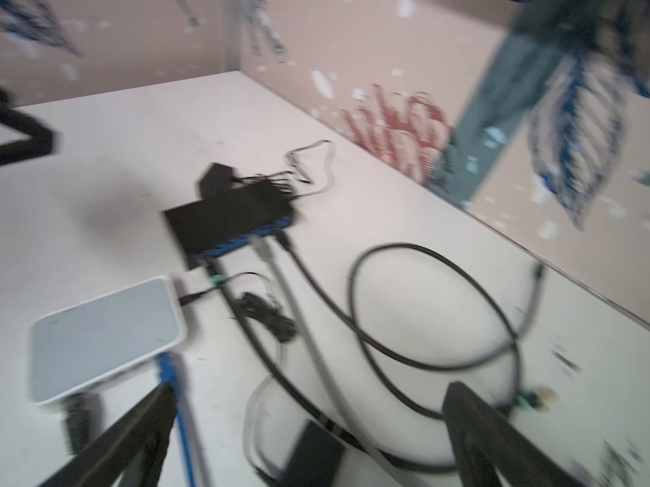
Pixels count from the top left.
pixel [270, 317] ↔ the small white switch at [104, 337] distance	135 millimeters
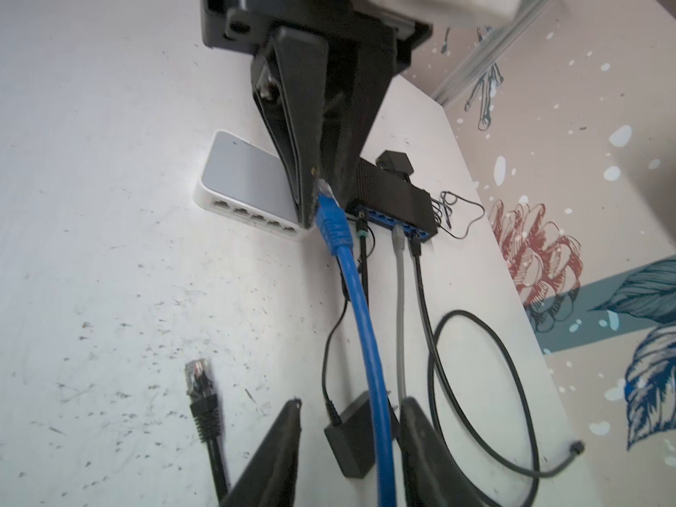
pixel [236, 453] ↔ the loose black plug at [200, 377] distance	51 millimeters
